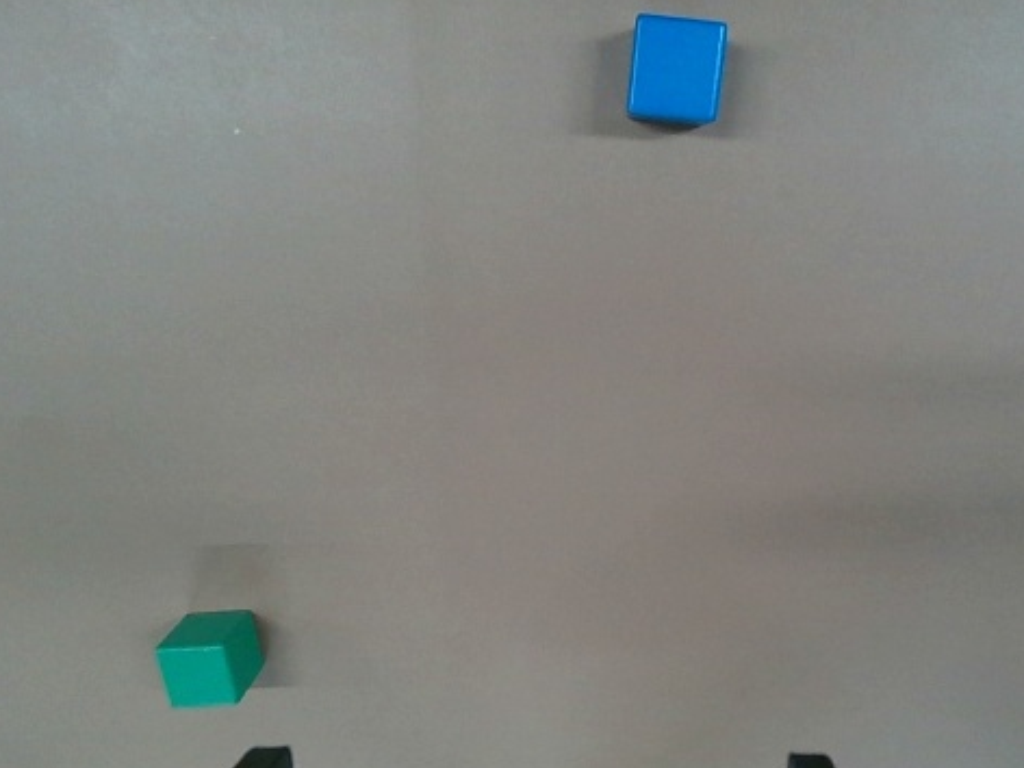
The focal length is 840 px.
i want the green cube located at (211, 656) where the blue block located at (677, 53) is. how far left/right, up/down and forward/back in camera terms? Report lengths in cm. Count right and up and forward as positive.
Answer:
(30.6, 35.0, -11.9)
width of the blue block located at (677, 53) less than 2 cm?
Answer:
No.
